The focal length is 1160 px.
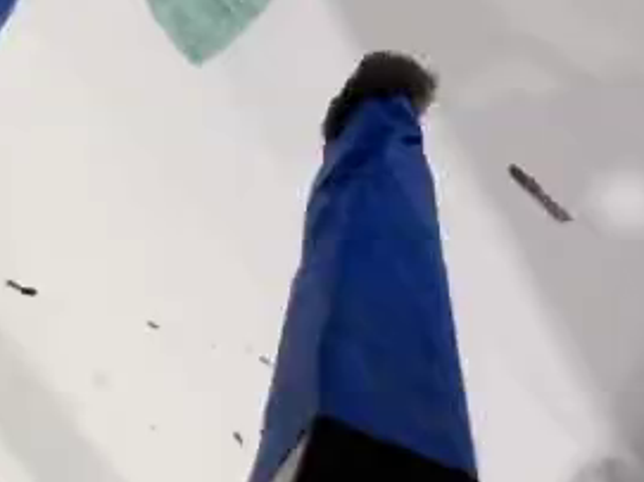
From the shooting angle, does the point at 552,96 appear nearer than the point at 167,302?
Yes

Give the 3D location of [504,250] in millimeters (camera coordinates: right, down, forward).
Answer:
(38, 2, 243)

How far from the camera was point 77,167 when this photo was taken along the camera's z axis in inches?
11.69

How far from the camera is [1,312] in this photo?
1.099 ft

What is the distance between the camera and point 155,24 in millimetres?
266

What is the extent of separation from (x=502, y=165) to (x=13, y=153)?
138mm

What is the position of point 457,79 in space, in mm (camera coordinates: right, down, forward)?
(27, -33, 233)

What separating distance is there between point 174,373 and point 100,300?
0.028 meters

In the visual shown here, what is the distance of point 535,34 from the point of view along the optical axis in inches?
8.68

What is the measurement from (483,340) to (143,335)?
0.322 feet

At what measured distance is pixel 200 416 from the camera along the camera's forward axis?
310 millimetres

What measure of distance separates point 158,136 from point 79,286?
0.187ft

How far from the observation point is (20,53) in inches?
11.47

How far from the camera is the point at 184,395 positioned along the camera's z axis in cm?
31.0

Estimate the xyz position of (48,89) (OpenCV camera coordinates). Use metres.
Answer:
(-0.069, -0.038, 0.292)

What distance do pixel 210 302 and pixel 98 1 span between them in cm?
7.9

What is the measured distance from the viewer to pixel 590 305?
0.238 m

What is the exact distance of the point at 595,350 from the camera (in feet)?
0.794
